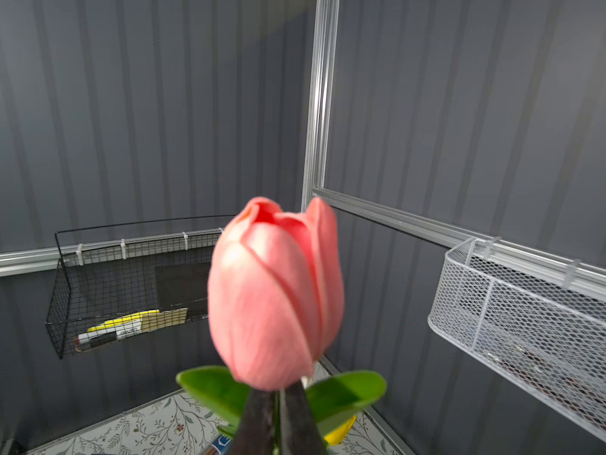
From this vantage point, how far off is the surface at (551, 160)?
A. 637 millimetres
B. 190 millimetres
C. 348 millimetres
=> C
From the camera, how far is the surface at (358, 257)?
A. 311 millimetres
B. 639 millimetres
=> B
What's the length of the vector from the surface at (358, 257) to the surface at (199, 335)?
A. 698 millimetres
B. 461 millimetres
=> B
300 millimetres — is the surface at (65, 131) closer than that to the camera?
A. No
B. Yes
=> A
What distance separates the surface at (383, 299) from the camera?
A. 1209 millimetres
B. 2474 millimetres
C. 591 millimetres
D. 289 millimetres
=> C
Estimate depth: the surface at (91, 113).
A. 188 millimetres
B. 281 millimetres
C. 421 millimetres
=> C
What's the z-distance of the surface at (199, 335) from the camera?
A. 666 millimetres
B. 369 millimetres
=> A
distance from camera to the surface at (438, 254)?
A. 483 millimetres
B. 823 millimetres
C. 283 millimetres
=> A
